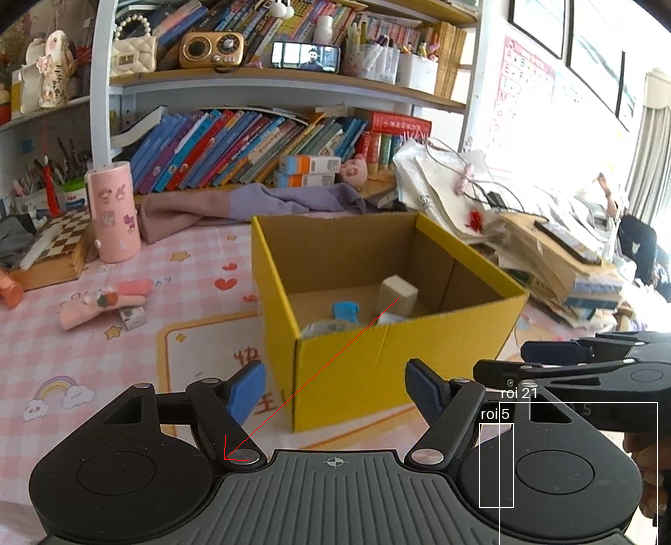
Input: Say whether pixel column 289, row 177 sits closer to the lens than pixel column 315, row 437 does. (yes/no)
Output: No.
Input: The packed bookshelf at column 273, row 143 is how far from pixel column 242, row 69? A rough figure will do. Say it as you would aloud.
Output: Two hundred eleven millimetres.
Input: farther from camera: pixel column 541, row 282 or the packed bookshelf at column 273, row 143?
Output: The packed bookshelf at column 273, row 143.
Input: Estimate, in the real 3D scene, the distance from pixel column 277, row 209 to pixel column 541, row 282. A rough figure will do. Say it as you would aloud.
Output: Five hundred fifty millimetres.
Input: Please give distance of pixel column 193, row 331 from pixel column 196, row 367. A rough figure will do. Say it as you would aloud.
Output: Fifty-six millimetres.
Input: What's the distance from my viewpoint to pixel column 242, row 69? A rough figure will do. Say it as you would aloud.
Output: Five hundred one millimetres.
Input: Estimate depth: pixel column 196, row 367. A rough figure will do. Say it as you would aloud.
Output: Two hundred ninety-five millimetres.
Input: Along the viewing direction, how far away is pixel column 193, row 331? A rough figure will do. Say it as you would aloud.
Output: Three hundred thirty-six millimetres.
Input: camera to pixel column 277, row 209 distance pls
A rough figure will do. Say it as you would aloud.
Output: Six hundred thirty-four millimetres.
